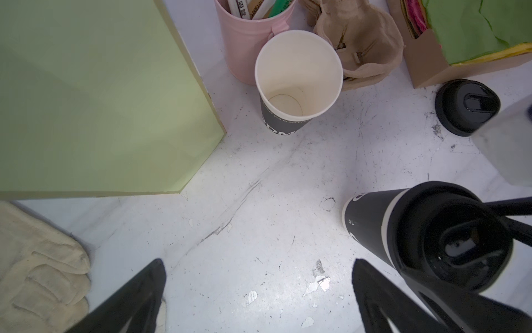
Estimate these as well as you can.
[request] The cardboard cup holder at (362, 43) — how far ahead of the fingertips along the approach axis? Measure in cm.
[reply] Estimated 25.9 cm.
[request] Left of the end effector or right of it, where's the cardboard cup holder at (362, 43)?
[reply] Going by the photo, right.
[request] What's the along-axis gap between the gripper tips and the lidless black cup at (298, 75)? Measure in cm.
[reply] Roughly 20.5 cm ahead of the tips.
